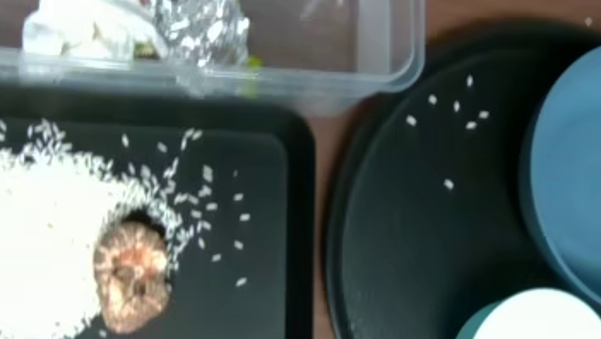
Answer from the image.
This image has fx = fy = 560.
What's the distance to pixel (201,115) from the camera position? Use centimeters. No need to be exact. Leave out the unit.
36

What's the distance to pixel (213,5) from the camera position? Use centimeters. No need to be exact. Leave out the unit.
37

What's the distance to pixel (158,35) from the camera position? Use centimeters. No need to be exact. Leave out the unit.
35

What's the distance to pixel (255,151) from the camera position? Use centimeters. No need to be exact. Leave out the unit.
38

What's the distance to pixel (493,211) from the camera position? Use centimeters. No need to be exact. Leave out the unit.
41

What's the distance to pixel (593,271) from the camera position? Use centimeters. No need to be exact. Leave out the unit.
41

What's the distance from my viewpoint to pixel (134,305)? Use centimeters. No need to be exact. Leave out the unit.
32

